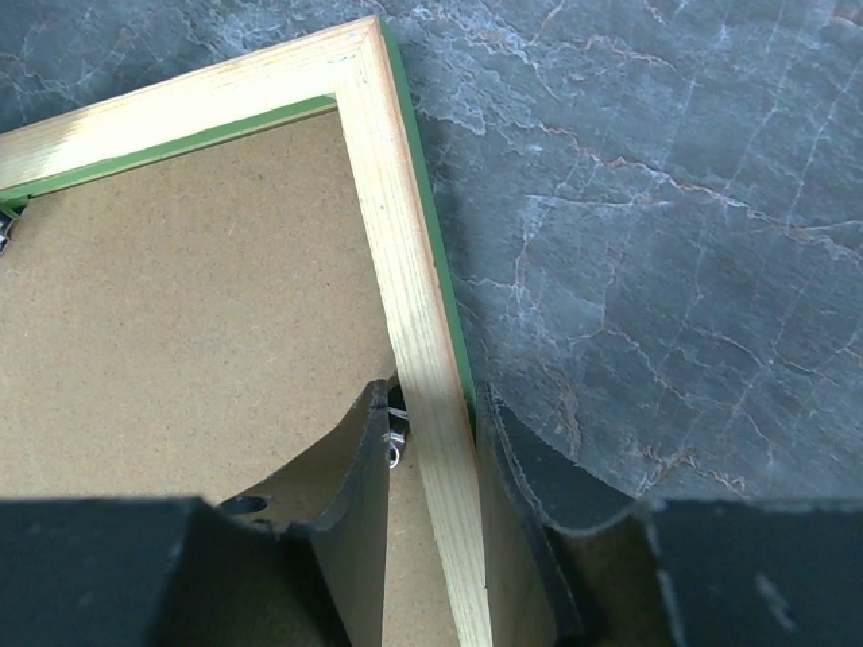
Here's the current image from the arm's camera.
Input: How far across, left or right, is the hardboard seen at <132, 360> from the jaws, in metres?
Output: 0.088 metres left
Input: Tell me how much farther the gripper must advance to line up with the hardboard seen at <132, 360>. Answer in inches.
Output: 0.7 inches
